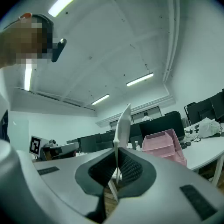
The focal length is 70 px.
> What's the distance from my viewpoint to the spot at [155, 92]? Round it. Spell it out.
three hundred eight centimetres
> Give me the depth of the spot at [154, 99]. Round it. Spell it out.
two hundred ninety-nine centimetres
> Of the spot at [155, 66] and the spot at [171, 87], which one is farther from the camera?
the spot at [171, 87]
